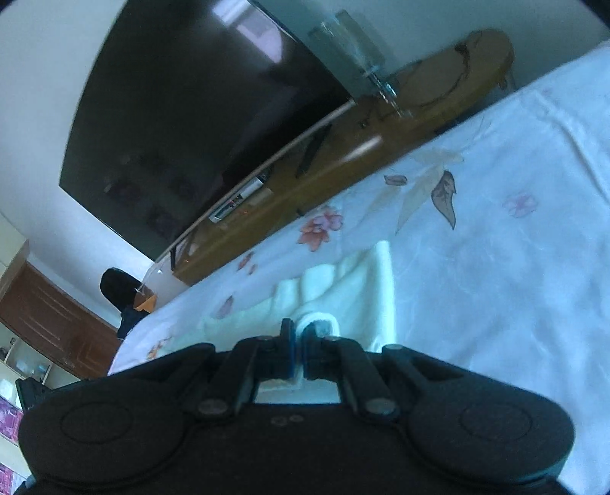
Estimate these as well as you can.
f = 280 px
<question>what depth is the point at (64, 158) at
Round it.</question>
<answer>roughly 87 cm</answer>
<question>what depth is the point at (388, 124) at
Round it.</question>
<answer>roughly 58 cm</answer>
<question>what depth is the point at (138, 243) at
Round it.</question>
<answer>roughly 124 cm</answer>
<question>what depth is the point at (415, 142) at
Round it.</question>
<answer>roughly 53 cm</answer>
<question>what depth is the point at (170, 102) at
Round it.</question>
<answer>roughly 69 cm</answer>
